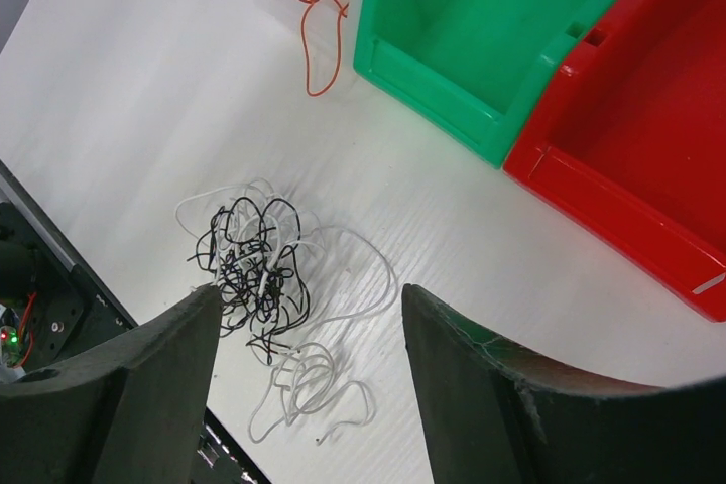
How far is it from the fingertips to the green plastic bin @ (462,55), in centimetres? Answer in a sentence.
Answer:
The gap from the gripper tips to the green plastic bin @ (462,55) is around 22.3 cm.
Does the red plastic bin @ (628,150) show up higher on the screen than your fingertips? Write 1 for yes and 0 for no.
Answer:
1.
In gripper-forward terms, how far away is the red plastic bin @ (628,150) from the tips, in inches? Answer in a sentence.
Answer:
Along the gripper's pointing direction, the red plastic bin @ (628,150) lies ahead of the fingertips by 4.3 in.
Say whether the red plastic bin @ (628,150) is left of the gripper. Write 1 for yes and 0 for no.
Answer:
0
